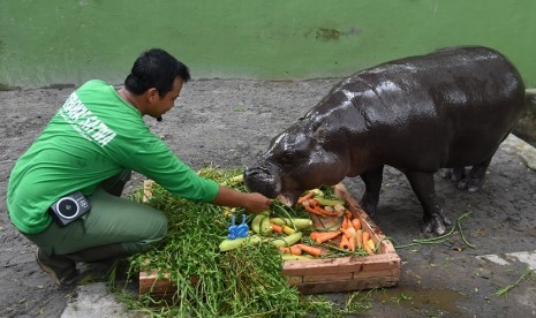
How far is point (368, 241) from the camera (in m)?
3.705
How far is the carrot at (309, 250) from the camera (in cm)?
362.9
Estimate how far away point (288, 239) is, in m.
3.670
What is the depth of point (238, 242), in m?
3.420
